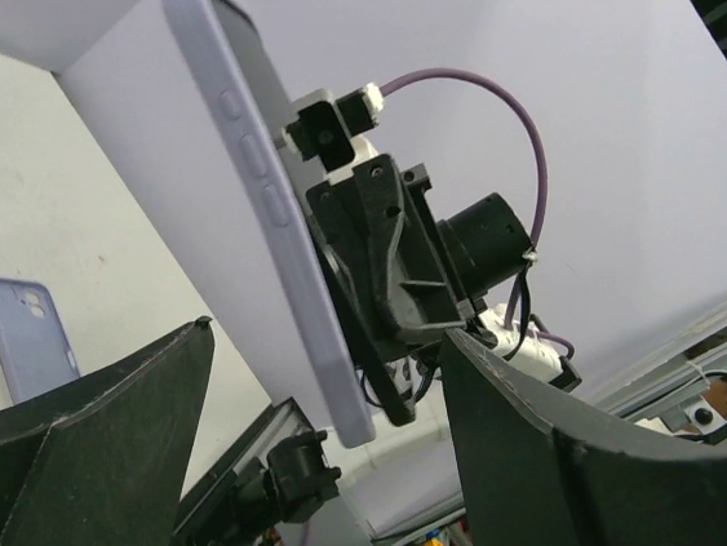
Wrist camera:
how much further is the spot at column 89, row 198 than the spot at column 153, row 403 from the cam around 25.2 inches
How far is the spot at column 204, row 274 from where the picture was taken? around 36.0 inches
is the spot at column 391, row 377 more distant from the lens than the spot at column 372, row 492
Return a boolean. false
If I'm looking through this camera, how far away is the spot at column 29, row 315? around 20.4 inches
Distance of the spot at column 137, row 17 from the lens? around 35.0 inches
